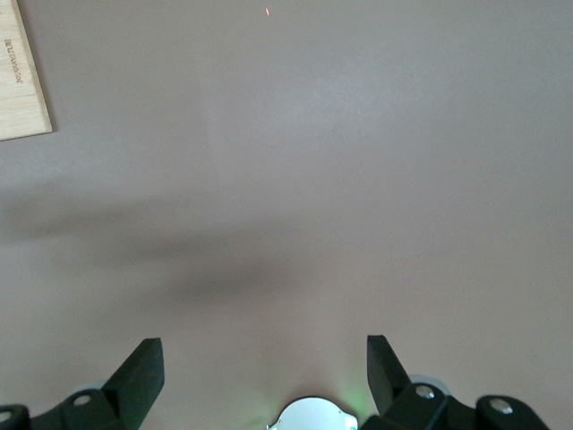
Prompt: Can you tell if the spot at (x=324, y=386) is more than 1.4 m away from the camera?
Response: Nope

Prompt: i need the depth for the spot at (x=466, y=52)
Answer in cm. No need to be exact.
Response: 59 cm

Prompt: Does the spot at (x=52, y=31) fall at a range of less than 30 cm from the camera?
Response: Nope

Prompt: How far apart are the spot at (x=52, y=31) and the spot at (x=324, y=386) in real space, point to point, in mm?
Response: 832 mm

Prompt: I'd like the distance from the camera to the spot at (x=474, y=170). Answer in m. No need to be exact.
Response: 0.63 m

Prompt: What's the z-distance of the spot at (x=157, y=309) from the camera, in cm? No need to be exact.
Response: 68 cm

